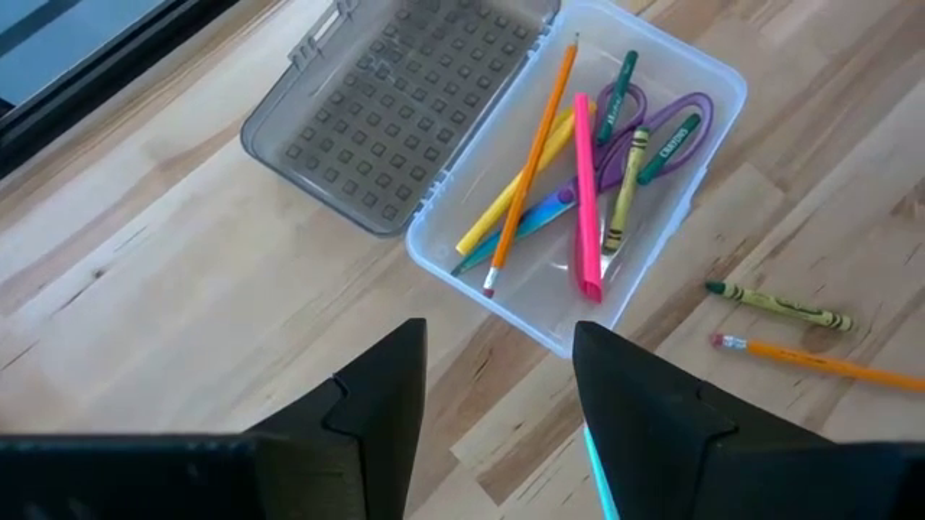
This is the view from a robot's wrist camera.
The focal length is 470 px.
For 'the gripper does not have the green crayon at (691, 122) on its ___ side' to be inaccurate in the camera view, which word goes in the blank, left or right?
Right

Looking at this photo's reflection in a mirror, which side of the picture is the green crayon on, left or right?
Left

